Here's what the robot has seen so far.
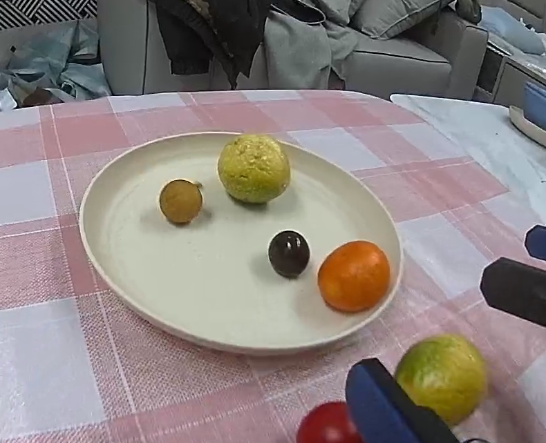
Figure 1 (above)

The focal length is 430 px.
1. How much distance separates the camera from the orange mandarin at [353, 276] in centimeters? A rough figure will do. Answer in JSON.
{"answer_cm": 22}
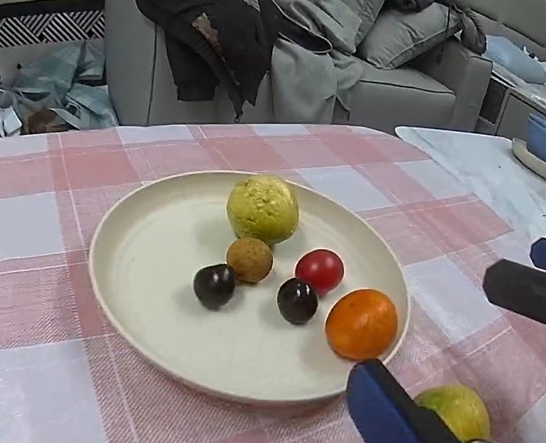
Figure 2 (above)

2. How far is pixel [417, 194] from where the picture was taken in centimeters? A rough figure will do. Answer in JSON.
{"answer_cm": 43}
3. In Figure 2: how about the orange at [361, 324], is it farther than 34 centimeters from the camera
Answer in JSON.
{"answer": false}
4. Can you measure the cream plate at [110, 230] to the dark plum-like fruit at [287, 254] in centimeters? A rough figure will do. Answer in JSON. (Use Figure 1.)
{"answer_cm": 11}
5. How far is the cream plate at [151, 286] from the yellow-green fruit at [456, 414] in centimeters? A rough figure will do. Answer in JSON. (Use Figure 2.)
{"answer_cm": 18}
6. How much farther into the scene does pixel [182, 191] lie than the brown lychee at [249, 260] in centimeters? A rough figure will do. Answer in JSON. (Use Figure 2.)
{"answer_cm": 6}
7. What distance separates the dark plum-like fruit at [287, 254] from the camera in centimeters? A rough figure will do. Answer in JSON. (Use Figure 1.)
{"answer_cm": 24}
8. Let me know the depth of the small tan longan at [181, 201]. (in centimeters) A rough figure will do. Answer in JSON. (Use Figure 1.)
{"answer_cm": 26}
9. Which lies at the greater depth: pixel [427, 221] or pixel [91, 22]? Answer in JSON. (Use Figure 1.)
{"answer": "pixel [91, 22]"}
